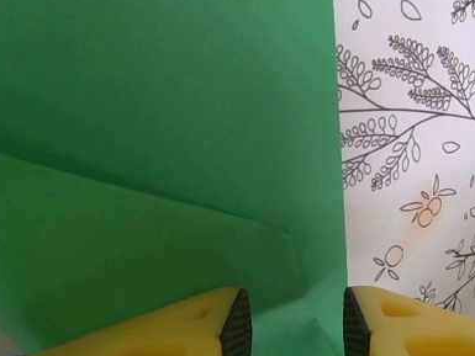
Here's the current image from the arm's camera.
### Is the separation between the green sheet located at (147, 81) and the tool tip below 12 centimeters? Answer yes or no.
yes

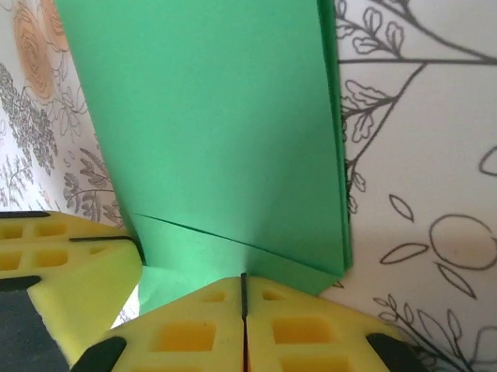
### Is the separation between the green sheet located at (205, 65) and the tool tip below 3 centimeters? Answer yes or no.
no

